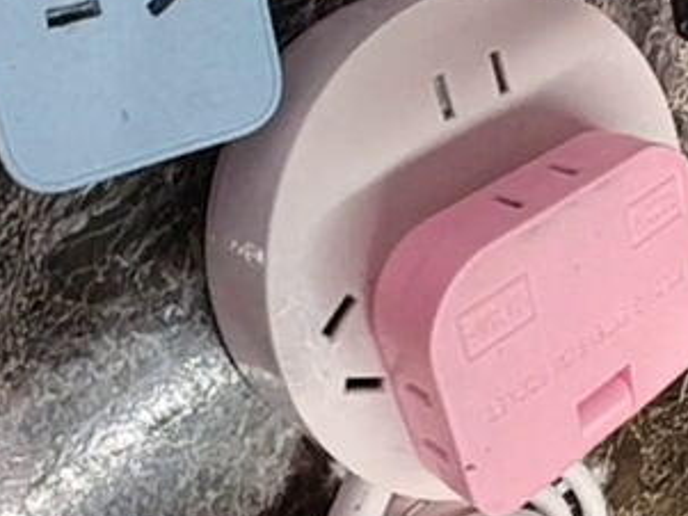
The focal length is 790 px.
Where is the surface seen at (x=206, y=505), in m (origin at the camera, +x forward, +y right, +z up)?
(0.156, -0.029, -0.051)

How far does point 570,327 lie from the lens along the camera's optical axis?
0.417ft

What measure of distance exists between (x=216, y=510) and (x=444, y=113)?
0.09 m

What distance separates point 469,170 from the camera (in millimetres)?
133

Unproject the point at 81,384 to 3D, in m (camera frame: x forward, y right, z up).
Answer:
(0.138, -0.048, -0.024)

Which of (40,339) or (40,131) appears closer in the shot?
(40,131)

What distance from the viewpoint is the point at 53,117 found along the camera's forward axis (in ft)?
0.33

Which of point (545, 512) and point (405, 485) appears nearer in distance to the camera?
point (405, 485)

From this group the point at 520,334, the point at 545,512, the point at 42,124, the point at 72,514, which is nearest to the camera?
the point at 42,124

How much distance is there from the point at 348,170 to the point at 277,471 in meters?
0.07

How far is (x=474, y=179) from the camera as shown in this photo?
5.25 inches

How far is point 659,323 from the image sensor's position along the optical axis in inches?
5.51

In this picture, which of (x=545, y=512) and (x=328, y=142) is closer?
(x=328, y=142)

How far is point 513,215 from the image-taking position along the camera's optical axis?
119mm

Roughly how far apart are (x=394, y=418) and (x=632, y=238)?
5.2 cm

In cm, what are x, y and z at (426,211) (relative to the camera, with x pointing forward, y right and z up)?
(13.0, 1.4, 0.8)

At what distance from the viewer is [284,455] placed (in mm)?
162

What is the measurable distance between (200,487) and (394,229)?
0.226 ft

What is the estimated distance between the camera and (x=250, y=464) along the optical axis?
0.16 metres

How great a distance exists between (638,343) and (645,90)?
52 millimetres

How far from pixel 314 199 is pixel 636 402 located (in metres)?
0.07

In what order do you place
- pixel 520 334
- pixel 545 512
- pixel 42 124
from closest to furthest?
pixel 42 124 → pixel 520 334 → pixel 545 512

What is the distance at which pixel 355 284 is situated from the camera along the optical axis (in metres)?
0.13
